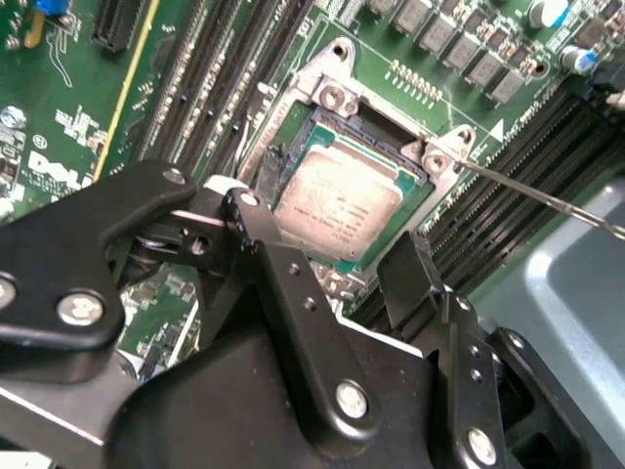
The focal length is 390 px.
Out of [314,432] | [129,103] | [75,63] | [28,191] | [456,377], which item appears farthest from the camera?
[28,191]

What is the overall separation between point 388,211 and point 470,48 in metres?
0.063

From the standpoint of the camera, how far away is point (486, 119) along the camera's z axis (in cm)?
14.2

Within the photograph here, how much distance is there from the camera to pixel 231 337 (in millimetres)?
72

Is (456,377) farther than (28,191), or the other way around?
(28,191)

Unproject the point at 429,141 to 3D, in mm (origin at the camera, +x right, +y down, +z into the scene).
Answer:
(43, -33, 141)

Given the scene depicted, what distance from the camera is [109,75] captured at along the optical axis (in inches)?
5.38

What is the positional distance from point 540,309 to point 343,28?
0.134 m

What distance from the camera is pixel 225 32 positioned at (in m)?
0.127

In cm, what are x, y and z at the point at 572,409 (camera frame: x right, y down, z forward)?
(6.4, 4.4, 9.4)

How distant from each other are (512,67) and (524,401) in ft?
0.344

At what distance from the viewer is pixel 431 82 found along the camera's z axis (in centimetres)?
13.5

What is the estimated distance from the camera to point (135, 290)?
0.190 meters

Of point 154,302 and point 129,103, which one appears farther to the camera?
point 154,302

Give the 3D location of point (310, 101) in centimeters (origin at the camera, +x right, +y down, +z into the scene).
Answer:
(0.0, -4.7, 13.8)

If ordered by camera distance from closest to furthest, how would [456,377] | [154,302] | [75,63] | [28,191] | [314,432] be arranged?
[314,432] → [456,377] → [75,63] → [28,191] → [154,302]

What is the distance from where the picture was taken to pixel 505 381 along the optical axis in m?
0.105

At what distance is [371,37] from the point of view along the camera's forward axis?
0.128m

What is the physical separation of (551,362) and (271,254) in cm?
12.3

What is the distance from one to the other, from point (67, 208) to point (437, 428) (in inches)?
3.28

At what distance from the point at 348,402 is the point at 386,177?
0.333 feet

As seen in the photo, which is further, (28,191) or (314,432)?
(28,191)

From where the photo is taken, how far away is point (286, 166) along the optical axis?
0.484 feet
